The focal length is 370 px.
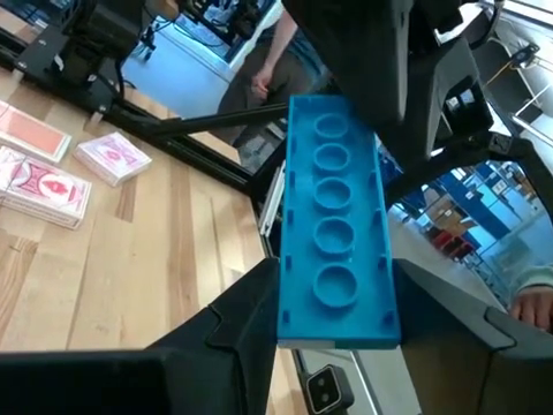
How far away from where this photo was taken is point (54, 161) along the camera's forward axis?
0.45 meters

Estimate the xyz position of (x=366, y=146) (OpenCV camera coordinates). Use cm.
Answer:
(3.1, -2.1, 12.7)

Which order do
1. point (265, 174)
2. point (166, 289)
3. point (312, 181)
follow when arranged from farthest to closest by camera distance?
point (265, 174)
point (166, 289)
point (312, 181)

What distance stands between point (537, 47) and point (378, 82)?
541.9 centimetres

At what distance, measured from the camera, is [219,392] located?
5.2cm

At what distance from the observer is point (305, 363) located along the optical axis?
19.65 inches

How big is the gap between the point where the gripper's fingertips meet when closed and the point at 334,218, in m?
0.02

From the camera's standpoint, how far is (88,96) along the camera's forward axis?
590 mm

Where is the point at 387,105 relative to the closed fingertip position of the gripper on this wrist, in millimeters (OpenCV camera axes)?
(19, -55, 18)

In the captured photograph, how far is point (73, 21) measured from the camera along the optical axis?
1.719 ft

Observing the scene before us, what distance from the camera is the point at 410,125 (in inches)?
5.79

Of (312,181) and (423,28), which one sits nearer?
(312,181)

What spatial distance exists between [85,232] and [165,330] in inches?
5.51

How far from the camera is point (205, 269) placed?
1.686 feet

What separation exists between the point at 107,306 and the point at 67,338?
0.05m

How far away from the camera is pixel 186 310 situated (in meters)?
0.44

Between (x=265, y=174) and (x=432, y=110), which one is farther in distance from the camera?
(x=265, y=174)

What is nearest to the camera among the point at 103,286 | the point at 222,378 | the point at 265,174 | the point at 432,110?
the point at 222,378

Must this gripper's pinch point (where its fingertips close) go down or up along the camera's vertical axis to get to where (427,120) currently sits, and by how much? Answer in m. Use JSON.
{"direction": "up", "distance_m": 0.055}

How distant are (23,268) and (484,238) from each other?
16.619 feet

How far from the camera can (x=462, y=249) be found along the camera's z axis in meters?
4.61

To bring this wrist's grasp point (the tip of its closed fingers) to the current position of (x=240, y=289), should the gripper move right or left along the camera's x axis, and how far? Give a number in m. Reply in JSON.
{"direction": "left", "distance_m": 0.027}

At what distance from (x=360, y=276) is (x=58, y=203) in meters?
0.39

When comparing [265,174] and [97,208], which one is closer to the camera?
[97,208]

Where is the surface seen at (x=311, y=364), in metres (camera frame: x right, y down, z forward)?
(0.049, 0.215, 0.504)

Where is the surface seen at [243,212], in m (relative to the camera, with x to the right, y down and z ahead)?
(-0.060, 0.010, 0.705)
